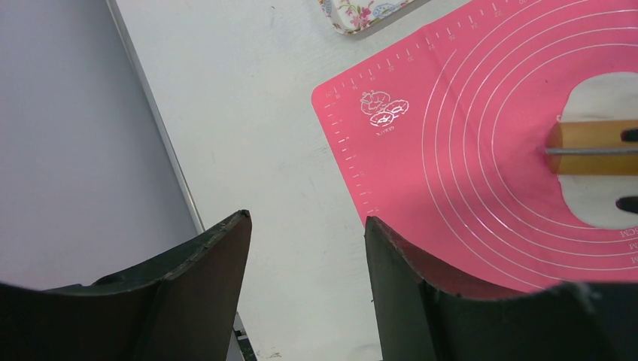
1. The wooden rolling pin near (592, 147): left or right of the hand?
Right.
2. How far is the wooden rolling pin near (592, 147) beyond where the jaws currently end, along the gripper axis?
About 3.6 inches.
